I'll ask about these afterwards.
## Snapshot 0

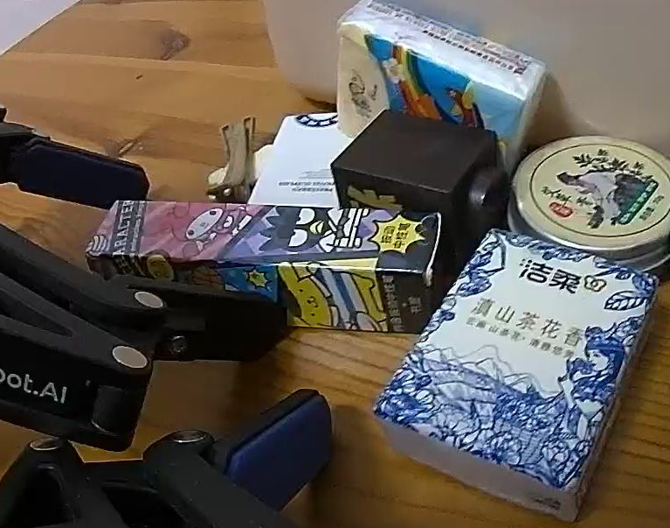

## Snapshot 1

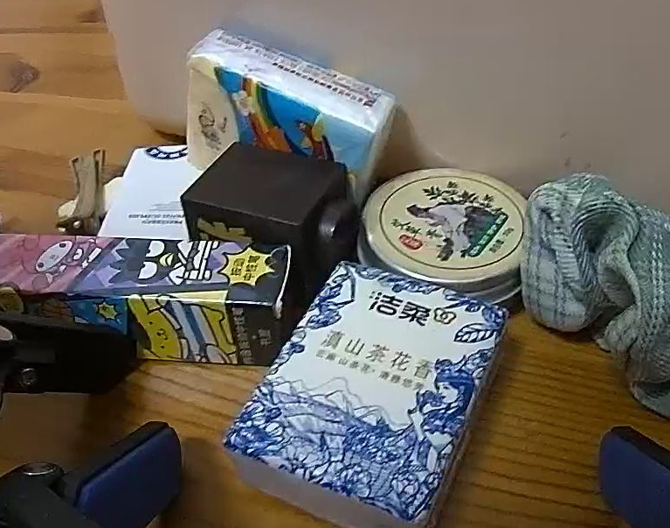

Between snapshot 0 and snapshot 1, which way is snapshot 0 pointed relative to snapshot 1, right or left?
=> Left
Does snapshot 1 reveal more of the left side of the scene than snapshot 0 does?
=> No
